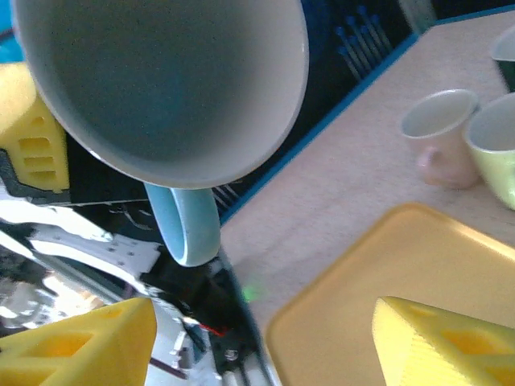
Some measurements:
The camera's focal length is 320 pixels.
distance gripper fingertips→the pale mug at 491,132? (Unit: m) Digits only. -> 0.326
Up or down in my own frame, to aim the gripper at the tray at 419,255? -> down
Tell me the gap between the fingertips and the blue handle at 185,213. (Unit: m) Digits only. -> 0.043
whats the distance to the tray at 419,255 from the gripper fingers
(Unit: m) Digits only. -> 0.325
